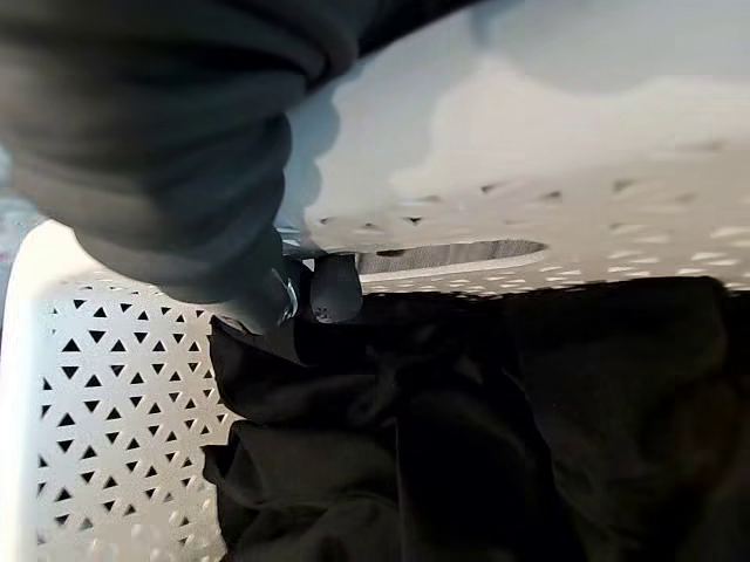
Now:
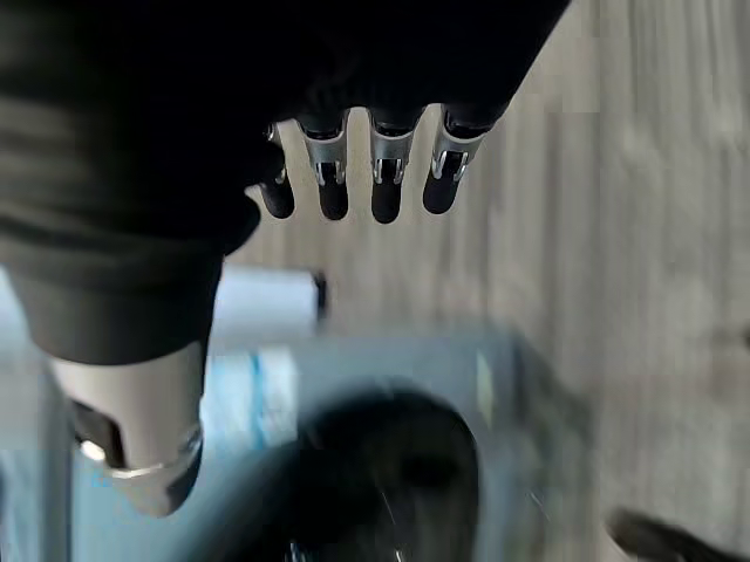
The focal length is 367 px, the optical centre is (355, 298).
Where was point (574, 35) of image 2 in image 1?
out of view
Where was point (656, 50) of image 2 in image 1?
out of view
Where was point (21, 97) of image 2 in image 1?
on the gripper
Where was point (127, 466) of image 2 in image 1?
on the gripper
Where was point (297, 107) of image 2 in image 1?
on the gripper
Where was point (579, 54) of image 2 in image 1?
out of view
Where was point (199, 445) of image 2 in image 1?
on the gripper
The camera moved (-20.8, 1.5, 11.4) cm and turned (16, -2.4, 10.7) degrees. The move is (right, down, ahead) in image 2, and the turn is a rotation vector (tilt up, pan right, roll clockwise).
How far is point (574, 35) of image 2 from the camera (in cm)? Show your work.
Match in image 1: out of view, so can't triangulate
Depth by eye ≈ 63.1 cm
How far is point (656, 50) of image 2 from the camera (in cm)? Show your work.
Match in image 1: out of view, so can't triangulate
Depth by eye ≈ 55.8 cm
